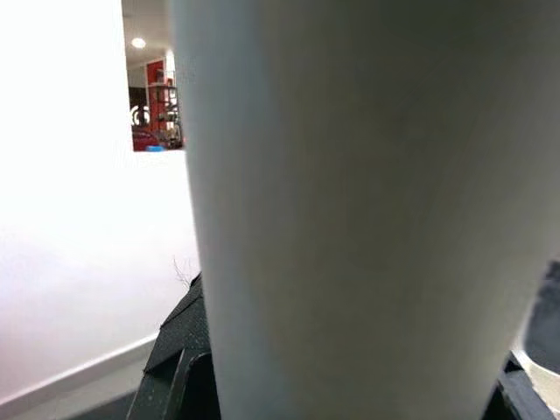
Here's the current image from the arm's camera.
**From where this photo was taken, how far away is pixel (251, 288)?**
The depth is 6.1 cm.

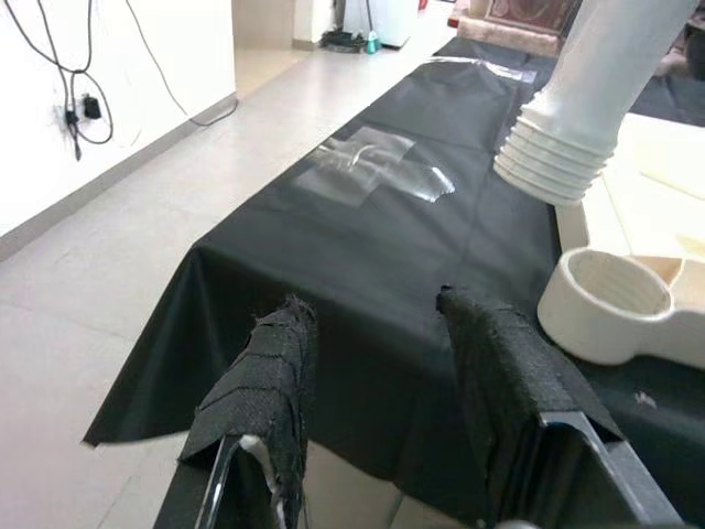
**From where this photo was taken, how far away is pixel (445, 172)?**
The depth is 42.0 cm.

